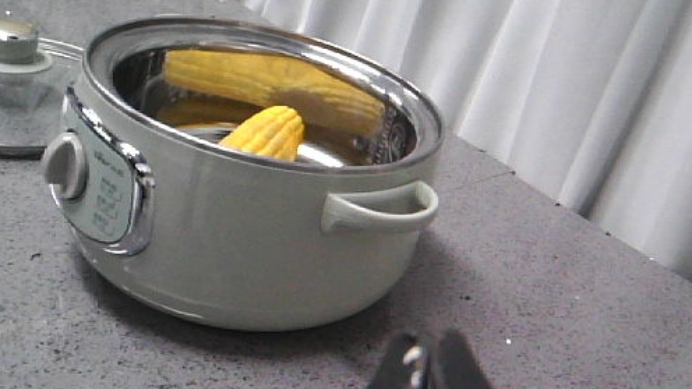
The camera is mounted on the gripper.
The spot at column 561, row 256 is 0.0 cm above the countertop.
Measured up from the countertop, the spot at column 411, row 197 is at 11.3 cm.
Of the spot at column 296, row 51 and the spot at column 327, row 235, the spot at column 296, row 51 is higher.
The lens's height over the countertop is 30.4 cm.
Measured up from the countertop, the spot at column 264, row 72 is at 10.6 cm.
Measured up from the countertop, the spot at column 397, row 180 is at 12.4 cm.
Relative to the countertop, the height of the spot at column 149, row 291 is 3.0 cm.
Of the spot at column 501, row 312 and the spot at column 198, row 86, the spot at column 501, row 312 is lower.
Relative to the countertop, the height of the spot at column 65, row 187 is 7.4 cm.
